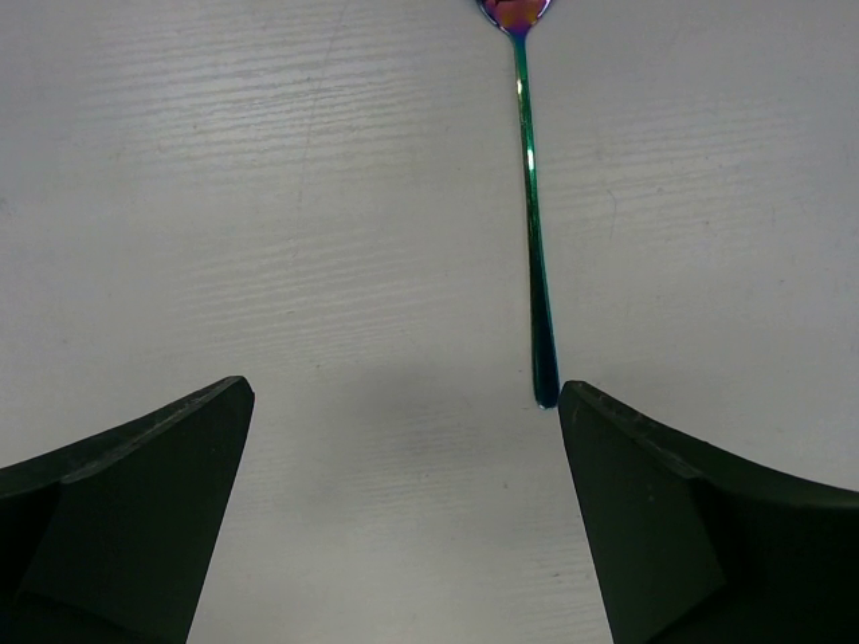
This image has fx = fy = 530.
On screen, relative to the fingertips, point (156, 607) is lower.
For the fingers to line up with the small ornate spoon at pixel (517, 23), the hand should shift 0.040 m to the right.
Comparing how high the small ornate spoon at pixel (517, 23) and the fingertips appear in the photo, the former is higher.
